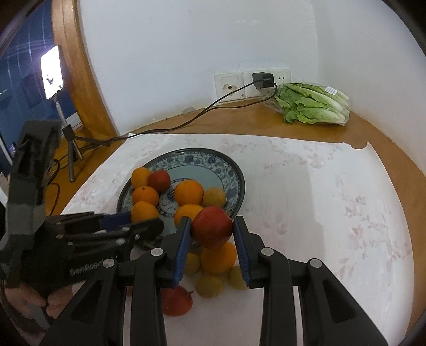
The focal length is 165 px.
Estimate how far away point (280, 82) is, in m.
0.447
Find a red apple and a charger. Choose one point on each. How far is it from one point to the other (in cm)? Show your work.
Red apple: pixel (212, 226), depth ≈ 11.1 cm
Charger: pixel (262, 79), depth ≈ 36.8 cm
Gap across the image ≈ 32.7 cm
Depth gap = 36.8 − 11.1 = 25.7 cm
Total distance = √(gap across the image² + depth gap²) = √(32.7² + 25.7²) = 41.6 cm
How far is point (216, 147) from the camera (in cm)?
29.9
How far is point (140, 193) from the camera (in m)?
0.189
